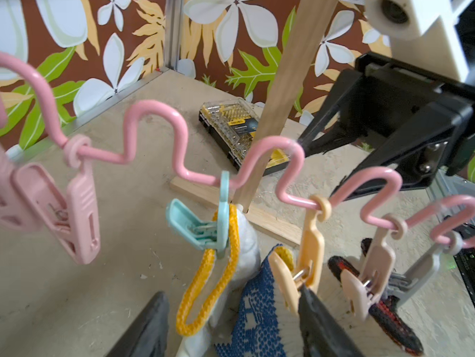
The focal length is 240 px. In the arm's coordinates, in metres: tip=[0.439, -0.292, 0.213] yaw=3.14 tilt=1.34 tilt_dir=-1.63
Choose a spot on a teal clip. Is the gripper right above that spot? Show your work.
Teal clip: at (207, 234)
Going straight down, the gripper lands: below the image
Gap right in the image ≈ -0.012 m
Gap up in the image ≈ 0.044 m
Image right, in the arm's axes = (cos(yaw), sin(yaw)) = (cos(3.14), sin(3.14)) = (-1.000, 0.002)
Image up, in the arm's axes = (-sin(yaw), cos(yaw)) = (-0.002, -1.000)
Move = gap right × image right + gap up × image up = -0.012 × (-1.000, 0.002) + 0.044 × (-0.002, -1.000) = (0.012, -0.044) m
Goal = tip + move = (0.439, -0.292) + (0.012, -0.044) = (0.451, -0.336) m
Distance to move = √(0.012² + (-0.044)²) = 0.046 m
Lined up (within 0.02 m)? 0.046 ≥ 0.02, so no
